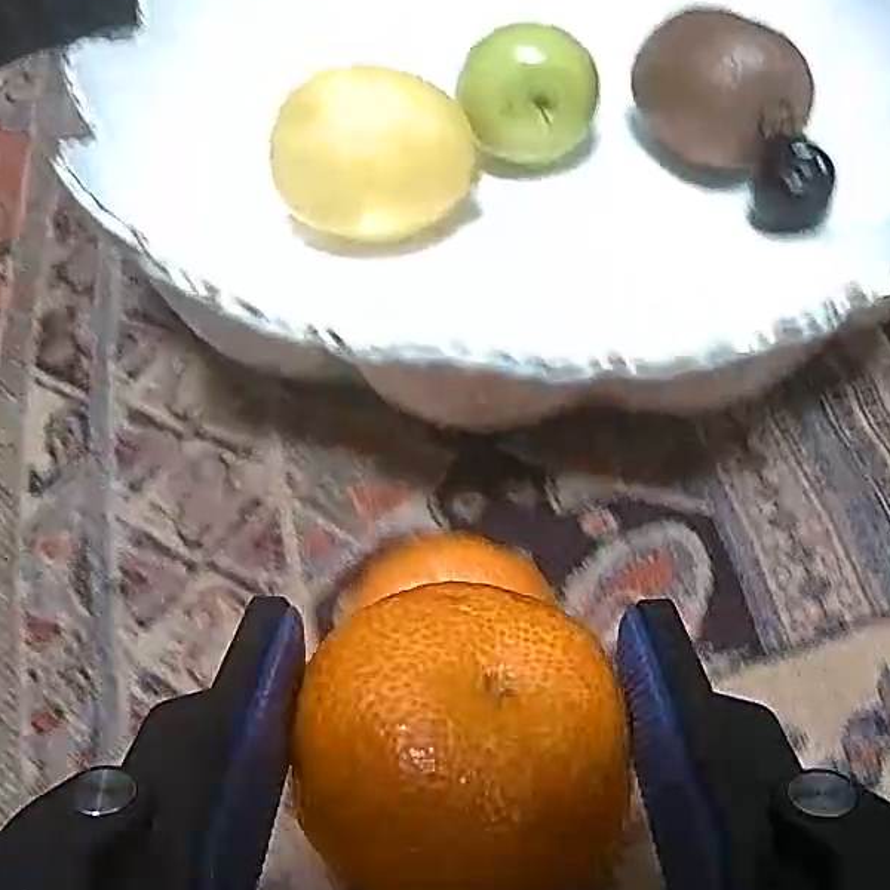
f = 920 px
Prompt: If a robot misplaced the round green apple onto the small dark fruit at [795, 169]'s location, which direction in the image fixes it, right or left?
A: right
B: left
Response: B

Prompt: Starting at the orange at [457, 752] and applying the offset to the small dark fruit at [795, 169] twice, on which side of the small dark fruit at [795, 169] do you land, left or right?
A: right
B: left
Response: A

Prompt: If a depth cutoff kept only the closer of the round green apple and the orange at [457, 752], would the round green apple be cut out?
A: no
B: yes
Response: B

